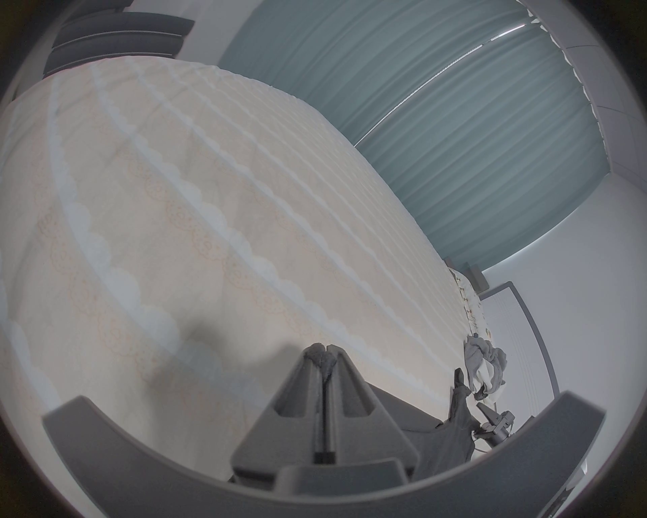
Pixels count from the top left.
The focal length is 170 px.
What depth does the camera see point (239, 159) at? Report lengths in centimetres.

17.6

the depth at point (336, 369)? Report lengths in centimetres.

7.2

Of point (248, 325) and point (414, 325), which has the smaller depth?

point (248, 325)

Camera-to-point (221, 159) range? Report lengths in centimetres.

15.6

Point (319, 136) — depth? Report lengths in centimetres.

49.7

What distance separates point (287, 180) from the camera? Report lengths in centimetres.

22.2

